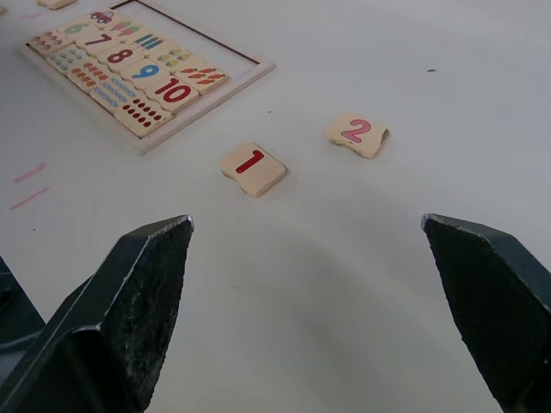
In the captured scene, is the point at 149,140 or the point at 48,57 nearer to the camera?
the point at 149,140

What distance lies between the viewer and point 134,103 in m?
0.242

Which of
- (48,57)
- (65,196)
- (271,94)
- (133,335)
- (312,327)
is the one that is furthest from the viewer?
(48,57)

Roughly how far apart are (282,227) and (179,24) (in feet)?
0.779

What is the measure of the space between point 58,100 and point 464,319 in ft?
0.970

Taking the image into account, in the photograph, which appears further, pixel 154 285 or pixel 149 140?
pixel 149 140

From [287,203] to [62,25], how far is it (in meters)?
0.295

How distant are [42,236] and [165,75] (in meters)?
0.147

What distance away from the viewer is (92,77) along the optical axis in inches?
10.42

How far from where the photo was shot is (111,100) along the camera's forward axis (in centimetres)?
24.6

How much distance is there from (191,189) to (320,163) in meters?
0.080

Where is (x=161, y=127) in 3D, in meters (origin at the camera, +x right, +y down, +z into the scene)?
(-0.077, -0.054, 0.230)

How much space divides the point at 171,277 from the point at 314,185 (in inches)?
5.04

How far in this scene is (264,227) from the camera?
18.4 centimetres

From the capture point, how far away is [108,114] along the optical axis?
24.1 centimetres

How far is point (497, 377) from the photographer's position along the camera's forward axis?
2.74 inches

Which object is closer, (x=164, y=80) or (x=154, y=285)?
(x=154, y=285)

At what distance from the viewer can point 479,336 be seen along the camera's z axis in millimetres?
75

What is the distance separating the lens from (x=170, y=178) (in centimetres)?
20.7

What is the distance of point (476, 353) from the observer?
76 millimetres

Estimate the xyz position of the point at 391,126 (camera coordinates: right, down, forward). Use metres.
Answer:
(0.078, -0.053, 0.221)

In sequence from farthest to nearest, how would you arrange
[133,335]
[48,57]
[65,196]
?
[48,57], [65,196], [133,335]

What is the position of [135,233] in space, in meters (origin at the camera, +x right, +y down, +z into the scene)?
(-0.032, 0.006, 0.078)
